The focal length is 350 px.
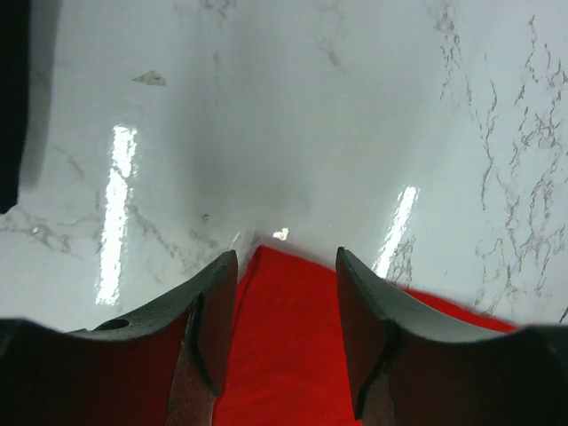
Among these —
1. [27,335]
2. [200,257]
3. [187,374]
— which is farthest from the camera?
[200,257]

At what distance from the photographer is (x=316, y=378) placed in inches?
8.36

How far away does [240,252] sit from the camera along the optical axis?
17.2 centimetres

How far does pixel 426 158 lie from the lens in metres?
0.178

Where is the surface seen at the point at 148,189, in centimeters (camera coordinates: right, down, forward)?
(-6.1, -1.1, 15.1)

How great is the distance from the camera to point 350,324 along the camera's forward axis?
0.374ft

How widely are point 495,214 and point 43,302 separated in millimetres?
241

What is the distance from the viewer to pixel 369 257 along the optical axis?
0.628 ft

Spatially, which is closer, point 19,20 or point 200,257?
point 19,20

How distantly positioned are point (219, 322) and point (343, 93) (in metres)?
0.111

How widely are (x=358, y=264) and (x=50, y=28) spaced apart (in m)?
0.139

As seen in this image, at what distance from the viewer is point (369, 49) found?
0.500ft

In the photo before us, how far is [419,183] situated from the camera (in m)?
0.183

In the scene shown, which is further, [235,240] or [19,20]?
[235,240]

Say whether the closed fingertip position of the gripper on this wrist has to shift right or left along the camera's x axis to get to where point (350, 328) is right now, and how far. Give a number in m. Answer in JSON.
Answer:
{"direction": "right", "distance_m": 0.022}

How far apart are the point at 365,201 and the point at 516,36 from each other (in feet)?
0.353

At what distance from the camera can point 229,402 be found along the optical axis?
0.661 ft

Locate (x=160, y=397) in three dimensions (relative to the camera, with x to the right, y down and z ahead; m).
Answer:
(-0.024, 0.033, 0.063)

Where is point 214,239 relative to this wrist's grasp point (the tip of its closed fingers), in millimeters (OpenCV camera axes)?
(-34, -7, 17)

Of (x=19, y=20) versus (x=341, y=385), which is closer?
(x=19, y=20)

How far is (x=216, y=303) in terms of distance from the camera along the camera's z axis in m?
0.103

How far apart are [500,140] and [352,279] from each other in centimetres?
13.6

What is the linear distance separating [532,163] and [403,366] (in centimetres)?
18.7

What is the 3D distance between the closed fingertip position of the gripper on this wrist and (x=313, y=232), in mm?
33

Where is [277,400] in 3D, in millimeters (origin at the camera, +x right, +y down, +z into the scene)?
(-7, 114, 211)

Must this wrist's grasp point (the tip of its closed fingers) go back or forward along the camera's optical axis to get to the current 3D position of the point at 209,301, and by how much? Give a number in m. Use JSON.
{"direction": "back", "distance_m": 0.054}

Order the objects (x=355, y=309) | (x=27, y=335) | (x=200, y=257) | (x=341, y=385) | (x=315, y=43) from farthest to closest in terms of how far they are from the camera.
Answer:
(x=341, y=385)
(x=200, y=257)
(x=315, y=43)
(x=355, y=309)
(x=27, y=335)
